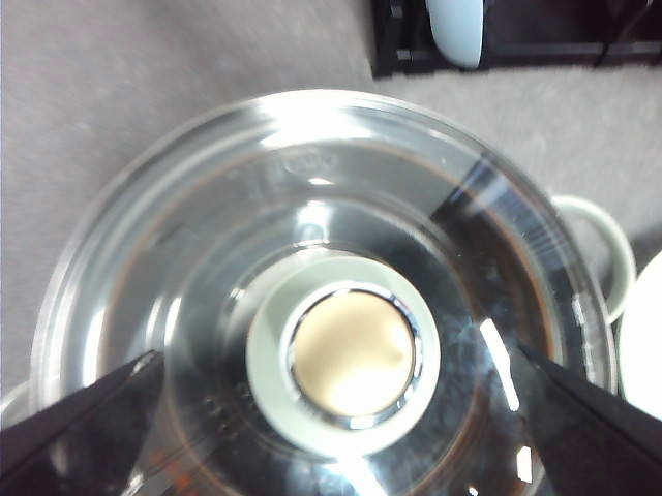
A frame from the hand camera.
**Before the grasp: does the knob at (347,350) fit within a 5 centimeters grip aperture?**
Yep

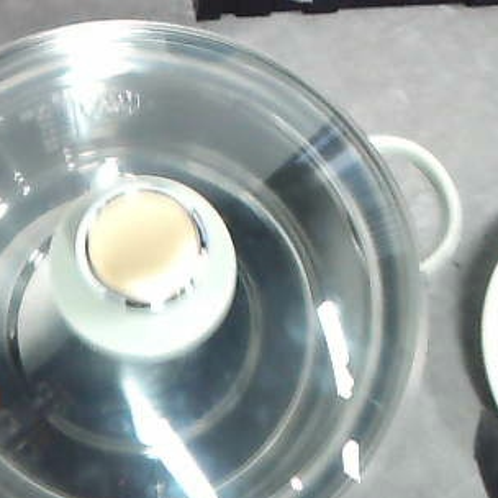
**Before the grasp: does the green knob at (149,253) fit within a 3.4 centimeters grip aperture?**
Nope

